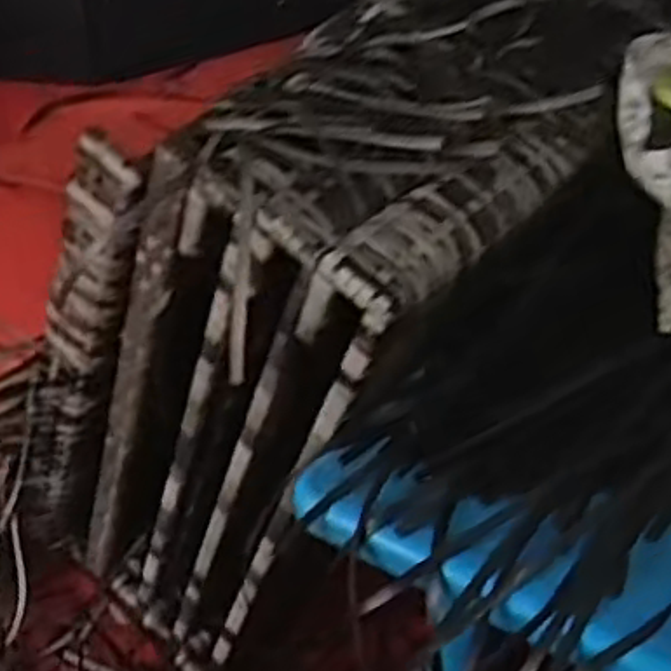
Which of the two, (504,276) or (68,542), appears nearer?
(504,276)

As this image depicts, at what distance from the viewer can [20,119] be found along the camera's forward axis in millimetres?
2311

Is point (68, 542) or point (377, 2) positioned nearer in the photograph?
point (377, 2)

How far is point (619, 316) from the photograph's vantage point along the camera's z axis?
858 millimetres

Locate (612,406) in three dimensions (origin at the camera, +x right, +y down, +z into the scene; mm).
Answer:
(203, 53, 730)

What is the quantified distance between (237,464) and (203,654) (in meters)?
0.373

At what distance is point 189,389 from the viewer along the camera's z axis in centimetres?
92.0

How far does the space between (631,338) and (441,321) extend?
15.9 cm

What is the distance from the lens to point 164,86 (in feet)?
9.154

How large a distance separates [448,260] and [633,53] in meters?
0.321

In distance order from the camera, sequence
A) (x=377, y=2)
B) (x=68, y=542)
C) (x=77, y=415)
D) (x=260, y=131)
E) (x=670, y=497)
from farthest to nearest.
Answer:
(x=68, y=542)
(x=77, y=415)
(x=377, y=2)
(x=260, y=131)
(x=670, y=497)

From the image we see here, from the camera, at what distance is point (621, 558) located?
2.173 feet

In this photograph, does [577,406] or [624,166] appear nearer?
[577,406]

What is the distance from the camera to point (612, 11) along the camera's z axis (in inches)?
40.33

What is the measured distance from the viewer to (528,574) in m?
0.652

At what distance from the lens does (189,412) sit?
0.934m

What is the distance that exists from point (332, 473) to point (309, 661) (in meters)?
0.426

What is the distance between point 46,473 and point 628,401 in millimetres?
707

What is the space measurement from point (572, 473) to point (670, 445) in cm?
7.9

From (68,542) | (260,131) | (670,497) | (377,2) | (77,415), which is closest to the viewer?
(670,497)

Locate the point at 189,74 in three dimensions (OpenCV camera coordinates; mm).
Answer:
(-385, -673, 2780)

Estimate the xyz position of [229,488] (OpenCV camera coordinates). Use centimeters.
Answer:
(-10.1, 14.5, 93.2)

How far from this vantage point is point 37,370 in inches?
41.13
